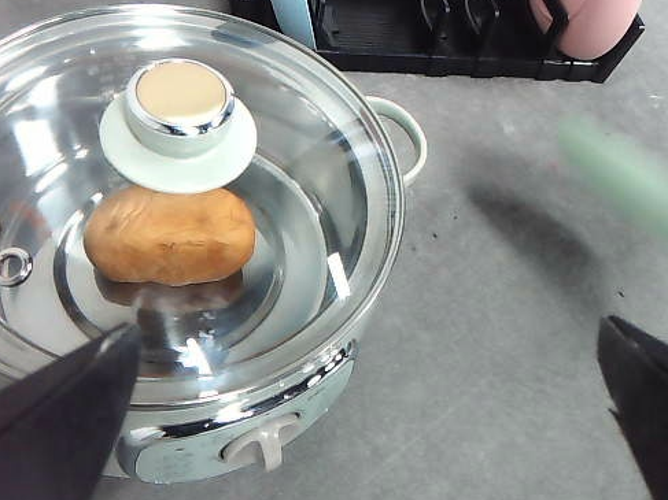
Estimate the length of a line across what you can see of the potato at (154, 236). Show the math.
Physical span ≈ 9.2 cm
Edges: (85, 234), (254, 239)
Apparent span = sqrt((254 - 85)^2 + (239 - 234)^2) = 169 px
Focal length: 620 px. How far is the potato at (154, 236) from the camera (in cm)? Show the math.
Depth = focal length * physical span / apparent span = 620 * 9.2 / 169 = 33.8 cm
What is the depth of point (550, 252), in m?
0.53
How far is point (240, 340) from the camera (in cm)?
38.6
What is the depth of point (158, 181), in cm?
28.4
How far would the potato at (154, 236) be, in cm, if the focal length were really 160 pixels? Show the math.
Depth = focal length * physical span / apparent span = 160 * 9.2 / 169 = 8.7 cm
